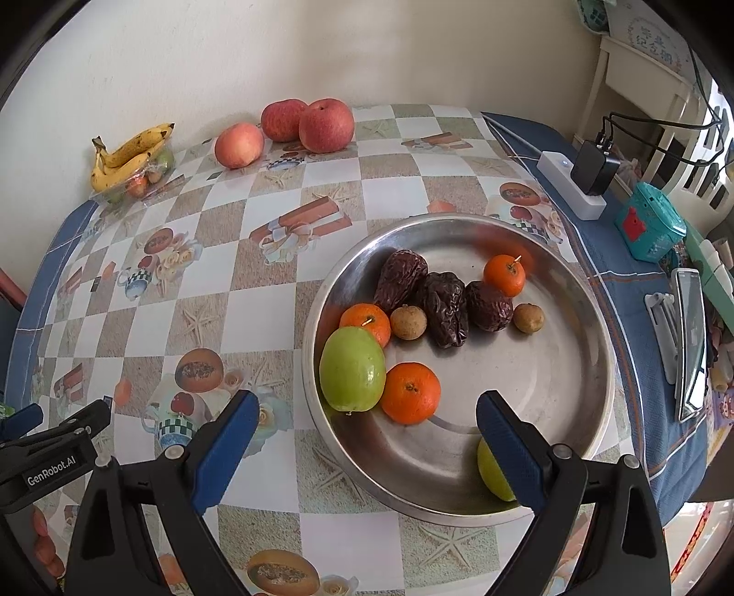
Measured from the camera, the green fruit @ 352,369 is 0.15 m away.
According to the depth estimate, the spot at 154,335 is 0.22 m from the camera.
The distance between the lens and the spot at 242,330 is 0.22 m.
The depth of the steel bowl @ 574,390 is 0.17 m.
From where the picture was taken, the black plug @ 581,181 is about 0.24 m away.
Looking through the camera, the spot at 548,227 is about 0.24 m away.
